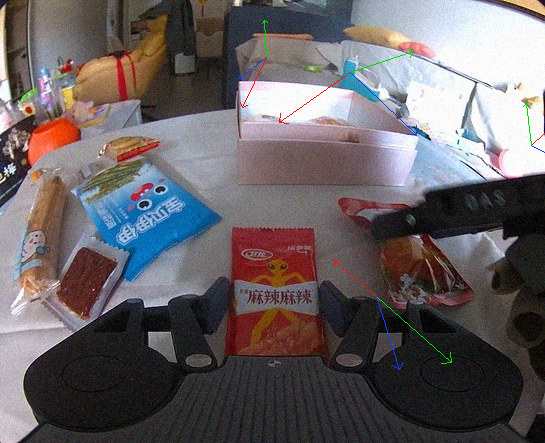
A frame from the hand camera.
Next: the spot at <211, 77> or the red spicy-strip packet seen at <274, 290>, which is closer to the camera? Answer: The red spicy-strip packet seen at <274, 290>.
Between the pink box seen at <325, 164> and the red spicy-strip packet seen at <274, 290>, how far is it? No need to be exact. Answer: Roughly 15 centimeters.
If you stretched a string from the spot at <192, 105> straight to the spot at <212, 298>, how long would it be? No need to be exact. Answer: Roughly 236 centimeters.
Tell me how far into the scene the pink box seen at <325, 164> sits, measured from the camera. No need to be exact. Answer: Roughly 25 centimeters.
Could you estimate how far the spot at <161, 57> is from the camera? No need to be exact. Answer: Roughly 139 centimeters.
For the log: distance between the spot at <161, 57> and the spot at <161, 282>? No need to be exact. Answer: Roughly 188 centimeters.
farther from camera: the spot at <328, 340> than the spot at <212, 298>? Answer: Yes.
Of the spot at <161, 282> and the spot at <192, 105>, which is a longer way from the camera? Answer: The spot at <192, 105>.
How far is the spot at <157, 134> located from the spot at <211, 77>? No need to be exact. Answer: Roughly 323 centimeters.
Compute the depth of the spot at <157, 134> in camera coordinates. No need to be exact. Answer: Roughly 34 centimeters.
